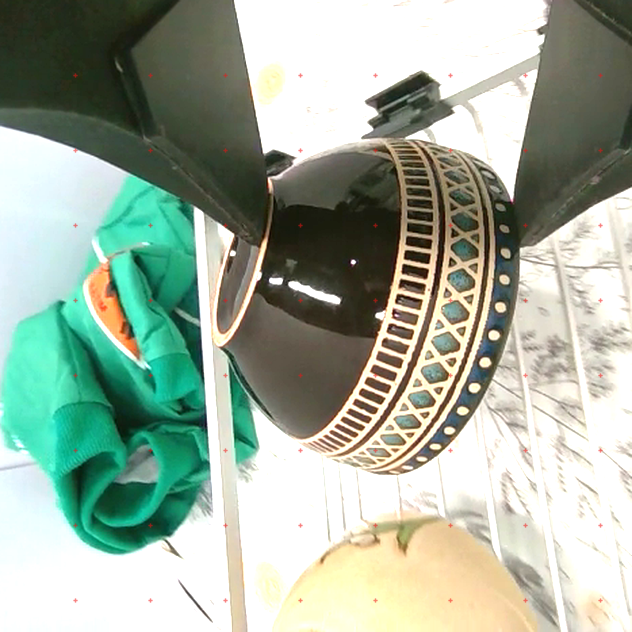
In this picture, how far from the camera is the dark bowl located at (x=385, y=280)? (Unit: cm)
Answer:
approximately 12.8 centimetres
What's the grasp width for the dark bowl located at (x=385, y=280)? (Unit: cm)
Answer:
approximately 6.9 centimetres
